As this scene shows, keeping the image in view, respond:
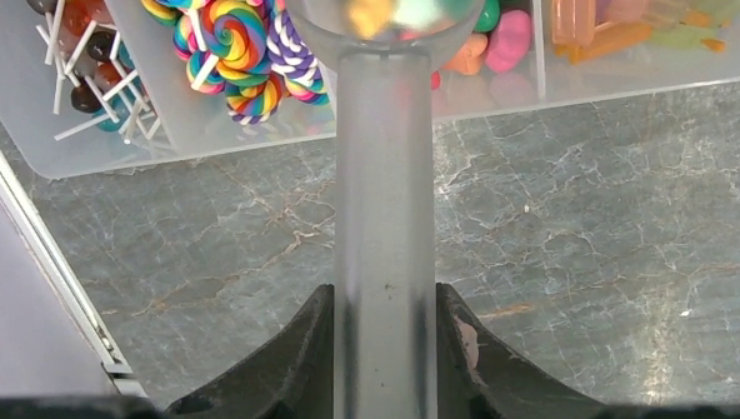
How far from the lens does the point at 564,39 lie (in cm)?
19.0

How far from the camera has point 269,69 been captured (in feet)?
0.71

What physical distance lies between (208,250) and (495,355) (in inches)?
10.23

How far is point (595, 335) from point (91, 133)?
0.28 meters

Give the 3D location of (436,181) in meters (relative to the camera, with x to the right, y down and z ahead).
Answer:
(0.033, -0.013, 0.267)

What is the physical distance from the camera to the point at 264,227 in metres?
0.31

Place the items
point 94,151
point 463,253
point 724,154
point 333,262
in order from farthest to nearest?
point 333,262, point 463,253, point 94,151, point 724,154

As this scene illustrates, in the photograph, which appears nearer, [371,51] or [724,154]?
[371,51]

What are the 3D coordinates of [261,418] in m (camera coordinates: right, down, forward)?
(-0.012, 0.024, 0.061)

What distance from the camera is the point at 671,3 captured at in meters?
0.18

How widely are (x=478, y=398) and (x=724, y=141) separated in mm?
217

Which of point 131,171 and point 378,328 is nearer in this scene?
point 378,328

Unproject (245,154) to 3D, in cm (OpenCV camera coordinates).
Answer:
(-6.4, -2.8, 28.2)

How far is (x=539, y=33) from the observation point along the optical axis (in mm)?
187

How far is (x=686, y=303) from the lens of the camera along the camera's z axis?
0.27 m

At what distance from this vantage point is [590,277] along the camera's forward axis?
278 millimetres

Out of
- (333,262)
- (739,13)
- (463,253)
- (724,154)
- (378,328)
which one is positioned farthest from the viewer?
(333,262)

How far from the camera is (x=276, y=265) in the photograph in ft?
1.05

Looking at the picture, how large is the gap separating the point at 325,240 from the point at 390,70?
0.18 meters

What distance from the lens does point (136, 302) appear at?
0.36 meters

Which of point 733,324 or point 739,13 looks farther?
point 733,324

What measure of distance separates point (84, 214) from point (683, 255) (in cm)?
33.3

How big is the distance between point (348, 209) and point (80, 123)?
19.2 centimetres
